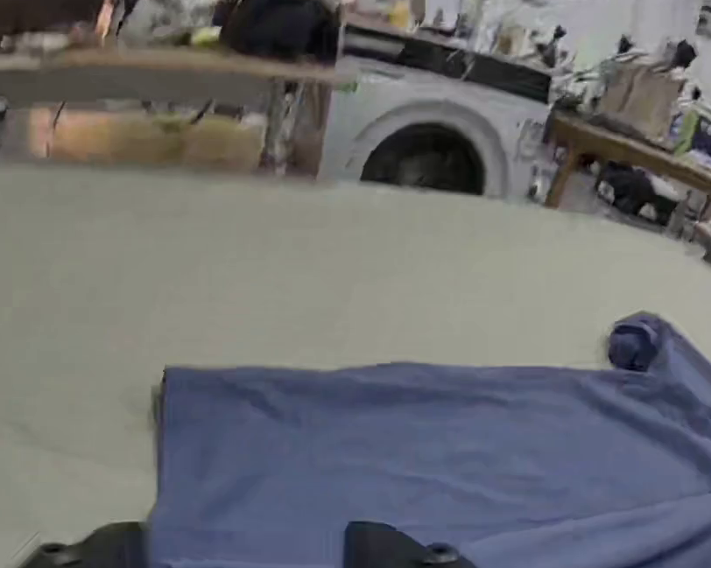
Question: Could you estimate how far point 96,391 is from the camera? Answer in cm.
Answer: Approx. 30.4 cm

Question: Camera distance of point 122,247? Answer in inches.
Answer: Approx. 19.3 in

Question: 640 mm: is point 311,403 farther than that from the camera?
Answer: Nope

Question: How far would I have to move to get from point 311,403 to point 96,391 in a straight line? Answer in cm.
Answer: Approx. 15.1 cm

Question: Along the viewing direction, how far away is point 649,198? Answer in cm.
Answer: Approx. 383.5 cm

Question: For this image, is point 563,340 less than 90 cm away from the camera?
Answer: Yep

